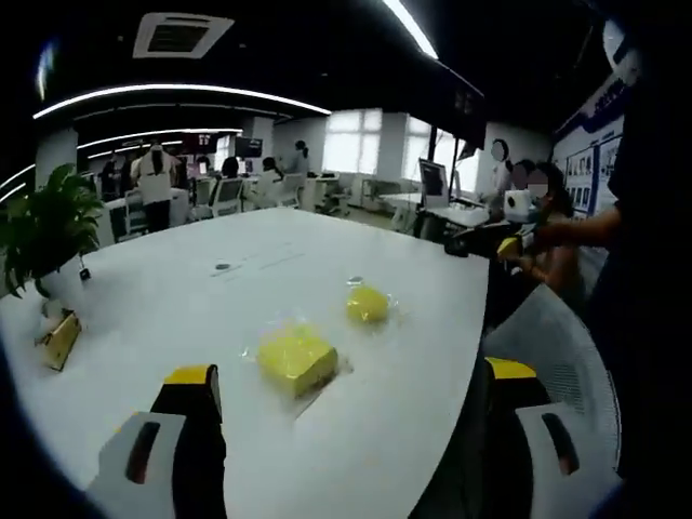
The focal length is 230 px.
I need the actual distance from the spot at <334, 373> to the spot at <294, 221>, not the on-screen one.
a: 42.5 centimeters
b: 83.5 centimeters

b

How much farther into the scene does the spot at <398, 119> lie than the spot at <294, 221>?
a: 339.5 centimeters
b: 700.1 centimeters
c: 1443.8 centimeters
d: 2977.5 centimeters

a

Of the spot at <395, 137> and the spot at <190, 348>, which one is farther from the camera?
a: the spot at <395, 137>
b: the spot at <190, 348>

a

